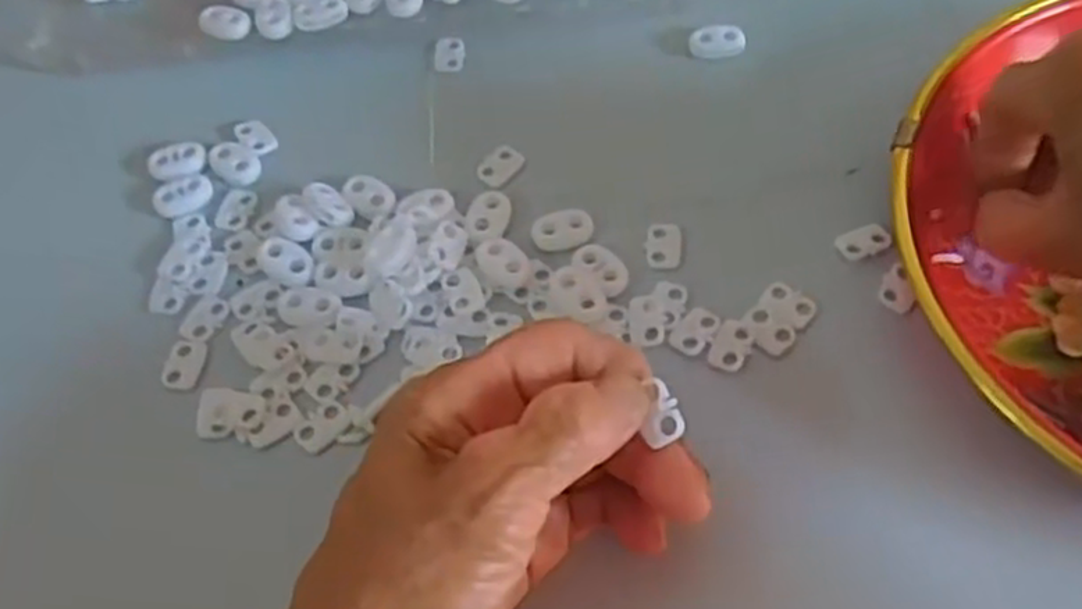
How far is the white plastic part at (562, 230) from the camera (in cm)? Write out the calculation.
Endpoints: (531, 238), (593, 222)
True span: about 2.3 cm
Span in the image = sqrt((593 - 531)^2 + (238 - 222)^2) = 64 px
Focal length: about 980 px
Depth = focal length * true span / span in the image = 980 * 2.3 / 64 = 35.2 cm
